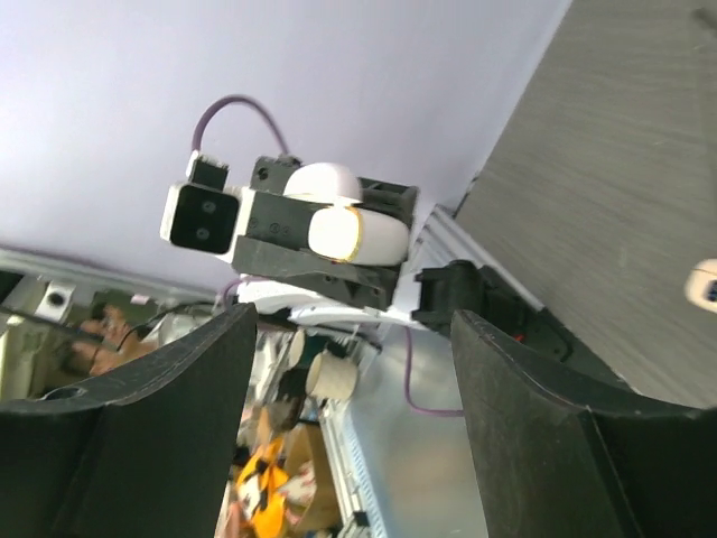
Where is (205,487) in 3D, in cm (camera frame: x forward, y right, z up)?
(10.3, -3.7, -5.2)

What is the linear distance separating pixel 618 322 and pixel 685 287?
70mm

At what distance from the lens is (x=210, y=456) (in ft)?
0.35

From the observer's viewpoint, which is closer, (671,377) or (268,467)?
(671,377)

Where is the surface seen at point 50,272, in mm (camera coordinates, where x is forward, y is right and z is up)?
(703, -501, -7)

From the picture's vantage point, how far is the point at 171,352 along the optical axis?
0.330 ft

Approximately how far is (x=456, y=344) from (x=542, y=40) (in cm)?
74.7

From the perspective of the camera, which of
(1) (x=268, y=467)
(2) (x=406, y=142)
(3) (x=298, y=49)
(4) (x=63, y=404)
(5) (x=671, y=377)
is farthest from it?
(1) (x=268, y=467)

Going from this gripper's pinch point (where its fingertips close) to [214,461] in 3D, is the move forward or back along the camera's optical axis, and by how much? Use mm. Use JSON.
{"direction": "back", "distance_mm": 40}

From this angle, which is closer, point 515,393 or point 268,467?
point 515,393

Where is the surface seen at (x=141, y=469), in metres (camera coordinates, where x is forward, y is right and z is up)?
(0.073, -0.037, -0.034)

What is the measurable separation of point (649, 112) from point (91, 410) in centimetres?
57.7

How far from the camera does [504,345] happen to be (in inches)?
4.20

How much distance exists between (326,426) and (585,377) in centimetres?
100.4

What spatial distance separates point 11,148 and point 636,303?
2.698ft

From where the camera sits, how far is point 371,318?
602 mm

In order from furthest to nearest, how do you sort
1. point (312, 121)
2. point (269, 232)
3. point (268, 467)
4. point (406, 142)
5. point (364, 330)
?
1. point (268, 467)
2. point (364, 330)
3. point (406, 142)
4. point (312, 121)
5. point (269, 232)

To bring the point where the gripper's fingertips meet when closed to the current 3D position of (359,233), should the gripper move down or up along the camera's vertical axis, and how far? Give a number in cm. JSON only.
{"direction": "up", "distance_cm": 3.2}

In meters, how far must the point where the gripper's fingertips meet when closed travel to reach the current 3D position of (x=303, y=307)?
0.44

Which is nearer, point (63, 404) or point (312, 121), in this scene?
point (63, 404)

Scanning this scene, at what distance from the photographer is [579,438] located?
6.3 centimetres

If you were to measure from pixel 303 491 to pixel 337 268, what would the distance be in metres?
2.47

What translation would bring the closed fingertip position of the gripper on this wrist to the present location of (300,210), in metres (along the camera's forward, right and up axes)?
(0.119, -0.033, 0.054)

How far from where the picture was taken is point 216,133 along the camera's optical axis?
0.68 m

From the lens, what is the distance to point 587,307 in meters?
0.49

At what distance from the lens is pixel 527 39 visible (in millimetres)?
713

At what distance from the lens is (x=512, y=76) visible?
73.9 centimetres
